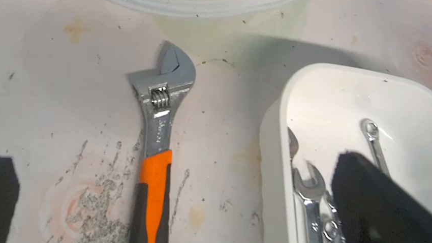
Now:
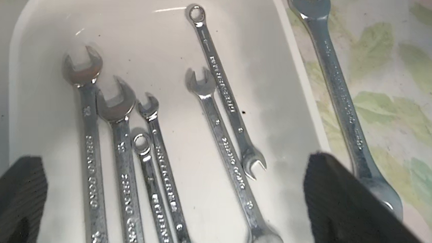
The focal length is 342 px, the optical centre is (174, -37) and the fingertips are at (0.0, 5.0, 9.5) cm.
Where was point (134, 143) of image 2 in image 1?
[324, 227]
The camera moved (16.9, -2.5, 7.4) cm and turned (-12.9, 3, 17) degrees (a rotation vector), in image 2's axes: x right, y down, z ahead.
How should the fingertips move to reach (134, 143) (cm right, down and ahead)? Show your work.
Match in image 1: (324, 227)
Lens distortion: small
Without the rotation = (324, 227) rotated by (12.9, -3, -17) degrees = (338, 74)
Disparity in x = 338 - 134 = 204 px
Pixels from centre = 338 - 174 = 164 px
Depth = (focal length * move right - pixels from centre * move ahead) / disparity = (342 * 16.9 - 164 * 7.4) / 204 = (5779.8 - 1213.6) / 204 = 4566.2 / 204 = 22.4 cm
Right of the camera ≈ -2.6 cm
Down from the camera ≈ 11.0 cm
From the fingertips = (right, down, depth) - fingertips = (-2.6, 11.0, 22.4) - (0.0, 5.0, 9.5) = (-2.6, 6.0, 12.9) cm
Between the fingers? no
